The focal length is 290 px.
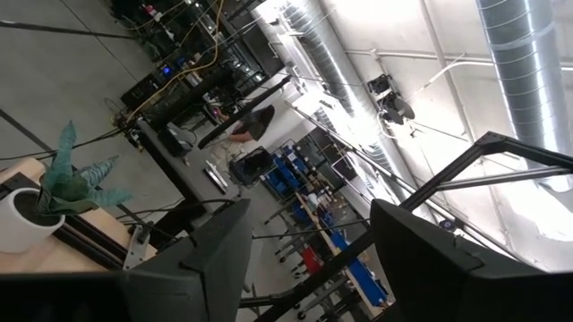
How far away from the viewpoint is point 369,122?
15.966ft

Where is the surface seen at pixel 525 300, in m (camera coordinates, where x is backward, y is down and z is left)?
(-0.046, 0.022, -0.038)

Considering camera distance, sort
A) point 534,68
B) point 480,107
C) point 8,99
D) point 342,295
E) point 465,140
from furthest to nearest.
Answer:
point 342,295
point 465,140
point 480,107
point 8,99
point 534,68

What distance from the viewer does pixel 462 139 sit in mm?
3480

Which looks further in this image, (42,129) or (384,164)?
(384,164)

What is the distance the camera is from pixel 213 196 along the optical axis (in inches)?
48.84

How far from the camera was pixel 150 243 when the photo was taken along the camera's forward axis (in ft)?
2.928

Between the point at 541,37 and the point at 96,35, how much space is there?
5.260 m

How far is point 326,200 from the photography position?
17.562 feet

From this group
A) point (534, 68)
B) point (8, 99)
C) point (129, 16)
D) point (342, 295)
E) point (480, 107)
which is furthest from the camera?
point (129, 16)

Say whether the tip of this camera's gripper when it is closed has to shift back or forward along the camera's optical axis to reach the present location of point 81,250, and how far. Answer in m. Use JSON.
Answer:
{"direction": "forward", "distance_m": 0.535}

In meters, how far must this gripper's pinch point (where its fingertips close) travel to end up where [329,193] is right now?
5.353

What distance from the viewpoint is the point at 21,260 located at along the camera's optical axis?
52.4 cm

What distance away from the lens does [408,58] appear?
136.03 inches

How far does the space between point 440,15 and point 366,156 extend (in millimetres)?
2872

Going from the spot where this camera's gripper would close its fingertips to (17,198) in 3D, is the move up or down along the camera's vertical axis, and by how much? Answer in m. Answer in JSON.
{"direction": "down", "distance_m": 0.043}

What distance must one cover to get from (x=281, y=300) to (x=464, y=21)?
9.108ft

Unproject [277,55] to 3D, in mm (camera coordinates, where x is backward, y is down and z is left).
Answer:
(-5242, -1956, 196)

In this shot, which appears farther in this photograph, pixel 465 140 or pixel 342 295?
pixel 342 295

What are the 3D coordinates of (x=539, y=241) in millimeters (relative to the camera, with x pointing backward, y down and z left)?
(-3351, 905, -2931)

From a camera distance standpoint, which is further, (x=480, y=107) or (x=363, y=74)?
(x=363, y=74)

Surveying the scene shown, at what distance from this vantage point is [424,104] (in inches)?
145.58

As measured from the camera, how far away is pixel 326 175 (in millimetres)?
5405

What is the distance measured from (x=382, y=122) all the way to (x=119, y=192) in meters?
4.670

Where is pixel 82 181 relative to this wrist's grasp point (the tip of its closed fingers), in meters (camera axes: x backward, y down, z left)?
(-0.383, 0.011, 0.364)

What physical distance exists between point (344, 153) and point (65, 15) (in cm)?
478.8

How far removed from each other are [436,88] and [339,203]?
2702 millimetres
